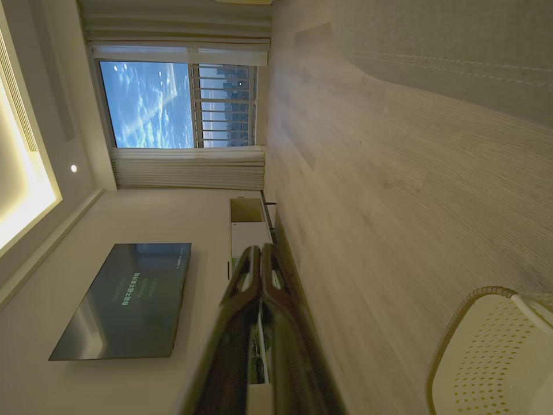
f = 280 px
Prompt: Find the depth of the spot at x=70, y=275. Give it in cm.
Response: 238.4 cm

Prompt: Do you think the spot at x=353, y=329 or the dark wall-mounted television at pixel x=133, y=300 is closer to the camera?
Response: The spot at x=353, y=329

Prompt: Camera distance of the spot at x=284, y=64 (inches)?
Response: 95.4 in

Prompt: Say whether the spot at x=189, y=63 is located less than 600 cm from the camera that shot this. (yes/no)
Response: Yes

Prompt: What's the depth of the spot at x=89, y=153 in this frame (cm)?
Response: 364.6 cm

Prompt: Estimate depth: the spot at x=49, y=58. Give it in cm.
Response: 305.0 cm

